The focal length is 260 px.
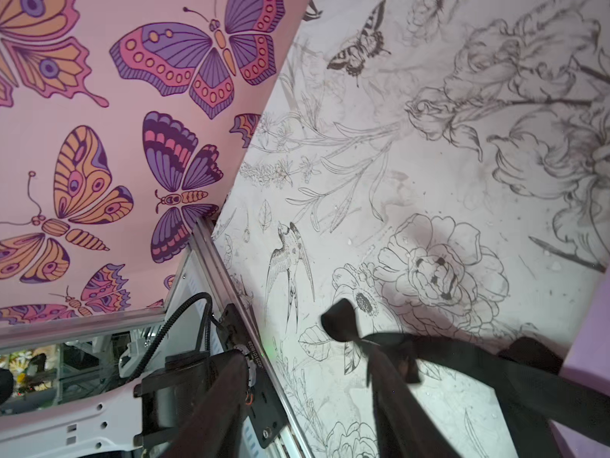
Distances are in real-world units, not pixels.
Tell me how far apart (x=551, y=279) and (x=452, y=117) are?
144mm

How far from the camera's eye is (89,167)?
16.10 inches

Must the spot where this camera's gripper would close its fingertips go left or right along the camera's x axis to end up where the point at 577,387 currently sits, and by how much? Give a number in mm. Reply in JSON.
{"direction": "right", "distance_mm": 168}

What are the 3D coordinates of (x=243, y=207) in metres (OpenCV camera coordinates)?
(-0.111, -0.036, 0.463)

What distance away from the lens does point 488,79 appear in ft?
0.705

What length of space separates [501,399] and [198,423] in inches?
8.75

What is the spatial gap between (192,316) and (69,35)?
47.5 cm

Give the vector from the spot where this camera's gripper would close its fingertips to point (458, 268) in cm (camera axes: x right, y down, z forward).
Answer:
(13.4, -1.6, 12.9)

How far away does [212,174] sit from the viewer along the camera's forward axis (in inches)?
21.18

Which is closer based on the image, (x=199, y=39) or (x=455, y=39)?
(x=455, y=39)

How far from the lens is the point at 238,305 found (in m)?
0.452

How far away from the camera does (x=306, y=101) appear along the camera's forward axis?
0.366m

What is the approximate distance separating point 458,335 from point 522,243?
8.7cm

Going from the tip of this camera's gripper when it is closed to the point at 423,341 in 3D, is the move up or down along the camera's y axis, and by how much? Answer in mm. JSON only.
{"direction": "down", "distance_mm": 49}

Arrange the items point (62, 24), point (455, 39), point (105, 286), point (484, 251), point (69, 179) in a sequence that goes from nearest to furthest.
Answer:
point (484, 251)
point (455, 39)
point (62, 24)
point (69, 179)
point (105, 286)

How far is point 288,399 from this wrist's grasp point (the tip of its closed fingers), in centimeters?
31.5

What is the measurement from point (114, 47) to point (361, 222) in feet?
1.285

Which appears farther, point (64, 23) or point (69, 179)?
point (69, 179)

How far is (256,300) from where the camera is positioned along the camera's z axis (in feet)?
1.380

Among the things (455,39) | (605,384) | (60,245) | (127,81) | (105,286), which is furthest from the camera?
(105,286)

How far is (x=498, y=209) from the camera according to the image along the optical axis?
0.207m

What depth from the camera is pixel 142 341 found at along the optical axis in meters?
0.754

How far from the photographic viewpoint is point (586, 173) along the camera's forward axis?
174 millimetres

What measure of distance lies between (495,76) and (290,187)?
0.254m

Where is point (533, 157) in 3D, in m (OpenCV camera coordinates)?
(0.173, -0.051, 0.193)

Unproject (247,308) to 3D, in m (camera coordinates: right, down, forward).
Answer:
(-0.098, 0.126, 0.438)

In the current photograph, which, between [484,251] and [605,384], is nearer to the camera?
[605,384]
